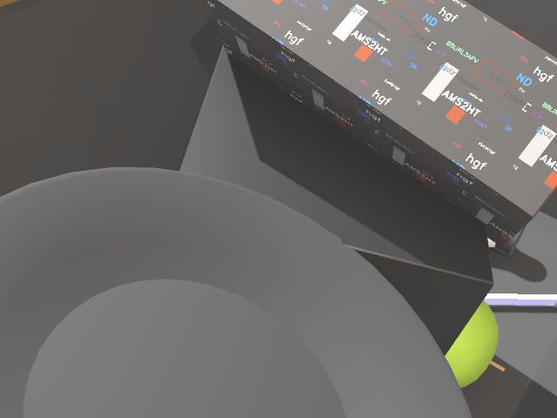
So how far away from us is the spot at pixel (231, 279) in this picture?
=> around 323 mm
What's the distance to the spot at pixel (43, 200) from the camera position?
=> around 288 mm
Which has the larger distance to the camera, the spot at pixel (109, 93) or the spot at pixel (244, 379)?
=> the spot at pixel (109, 93)
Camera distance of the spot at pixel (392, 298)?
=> around 332 mm
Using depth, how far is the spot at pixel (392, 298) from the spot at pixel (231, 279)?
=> around 76 mm
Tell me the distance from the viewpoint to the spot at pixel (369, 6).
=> around 356 mm
